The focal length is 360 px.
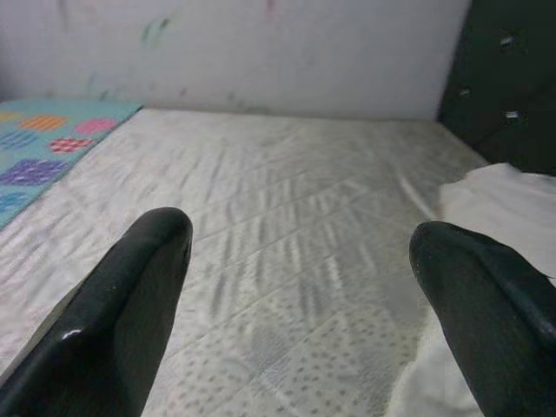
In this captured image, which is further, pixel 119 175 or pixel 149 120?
pixel 149 120

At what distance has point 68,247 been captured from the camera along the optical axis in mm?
638

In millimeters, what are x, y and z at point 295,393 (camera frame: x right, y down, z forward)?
(15, 229, 435)

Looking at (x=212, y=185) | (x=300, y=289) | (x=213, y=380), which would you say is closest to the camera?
(x=213, y=380)

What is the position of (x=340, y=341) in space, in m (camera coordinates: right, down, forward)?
(0.082, 0.191, 0.504)

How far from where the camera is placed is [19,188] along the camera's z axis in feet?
2.616

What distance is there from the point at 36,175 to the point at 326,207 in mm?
702

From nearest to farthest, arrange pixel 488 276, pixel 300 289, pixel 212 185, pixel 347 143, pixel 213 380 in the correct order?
pixel 488 276 < pixel 213 380 < pixel 300 289 < pixel 212 185 < pixel 347 143

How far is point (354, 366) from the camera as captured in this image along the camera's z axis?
472 mm

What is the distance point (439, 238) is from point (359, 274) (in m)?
0.558

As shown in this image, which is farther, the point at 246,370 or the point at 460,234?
the point at 246,370

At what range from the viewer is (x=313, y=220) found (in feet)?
2.505

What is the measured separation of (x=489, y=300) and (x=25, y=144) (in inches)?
47.61

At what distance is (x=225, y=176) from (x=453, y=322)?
0.844 metres

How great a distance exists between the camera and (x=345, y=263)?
25.59 inches

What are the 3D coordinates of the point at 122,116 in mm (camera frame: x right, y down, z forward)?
(-553, -314, 1203)

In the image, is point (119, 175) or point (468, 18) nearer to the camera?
point (119, 175)

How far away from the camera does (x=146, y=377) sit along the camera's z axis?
0.075 m

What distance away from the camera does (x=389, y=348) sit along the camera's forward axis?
500 millimetres

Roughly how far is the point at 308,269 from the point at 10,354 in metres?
0.442

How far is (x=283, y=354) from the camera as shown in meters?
0.480

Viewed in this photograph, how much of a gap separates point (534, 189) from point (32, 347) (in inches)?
29.92

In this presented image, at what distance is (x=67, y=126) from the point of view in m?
1.107
